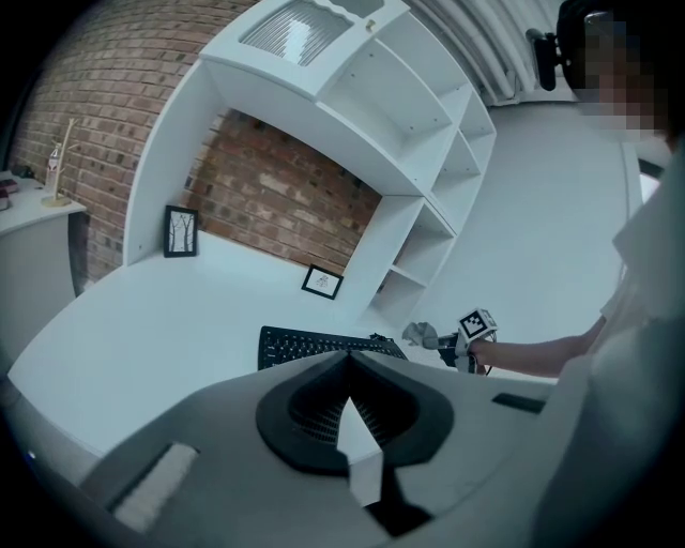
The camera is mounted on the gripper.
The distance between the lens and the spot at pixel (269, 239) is 62 centimetres.
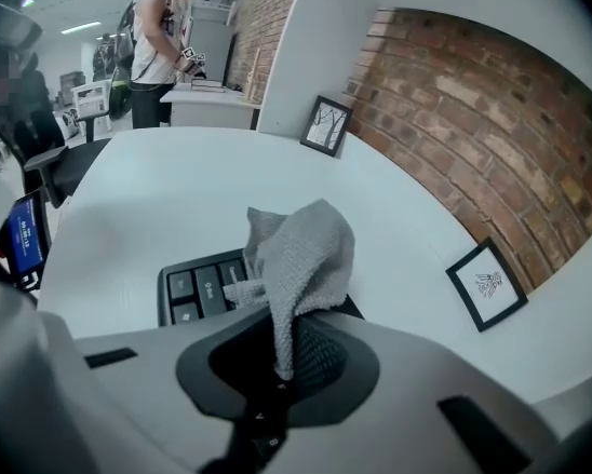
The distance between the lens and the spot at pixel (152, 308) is 10 centimetres.
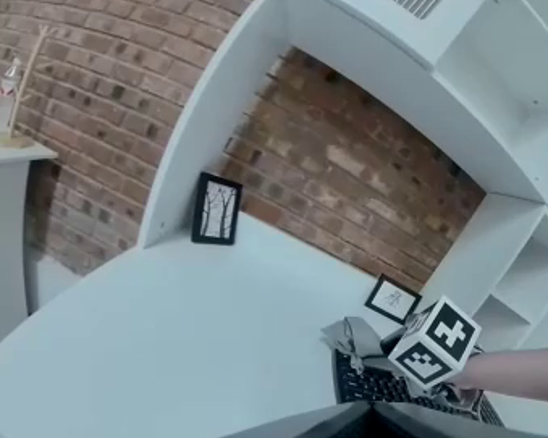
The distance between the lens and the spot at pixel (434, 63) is 33 centimetres.
